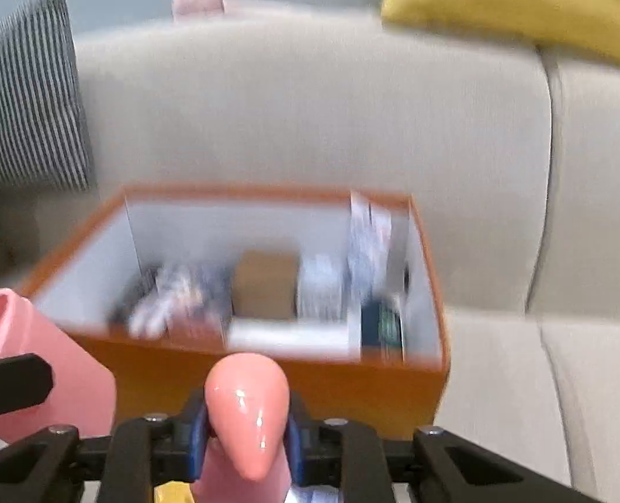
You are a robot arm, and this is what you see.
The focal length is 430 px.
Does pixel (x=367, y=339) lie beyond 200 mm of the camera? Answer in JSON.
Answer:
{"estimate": true}
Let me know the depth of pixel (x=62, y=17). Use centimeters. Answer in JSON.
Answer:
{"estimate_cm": 37.7}
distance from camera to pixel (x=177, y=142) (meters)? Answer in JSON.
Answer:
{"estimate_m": 0.487}
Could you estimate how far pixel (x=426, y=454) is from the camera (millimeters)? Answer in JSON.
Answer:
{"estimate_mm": 76}
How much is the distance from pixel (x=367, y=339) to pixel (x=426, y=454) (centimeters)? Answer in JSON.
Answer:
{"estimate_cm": 30.6}
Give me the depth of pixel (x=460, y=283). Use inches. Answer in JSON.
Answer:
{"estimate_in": 19.8}
